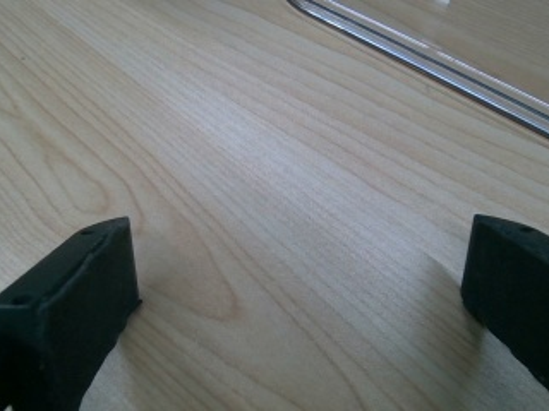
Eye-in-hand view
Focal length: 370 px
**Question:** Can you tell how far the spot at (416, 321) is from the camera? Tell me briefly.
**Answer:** 95 millimetres or so.

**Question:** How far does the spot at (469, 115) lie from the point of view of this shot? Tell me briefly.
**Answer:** Roughly 128 millimetres from the viewpoint.

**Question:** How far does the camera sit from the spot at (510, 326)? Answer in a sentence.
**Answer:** The spot at (510, 326) sits about 75 millimetres away.

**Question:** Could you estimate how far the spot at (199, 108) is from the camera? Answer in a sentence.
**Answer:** The spot at (199, 108) sits about 127 millimetres away.

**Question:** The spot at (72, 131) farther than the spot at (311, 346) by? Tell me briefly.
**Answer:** Roughly 30 millimetres.

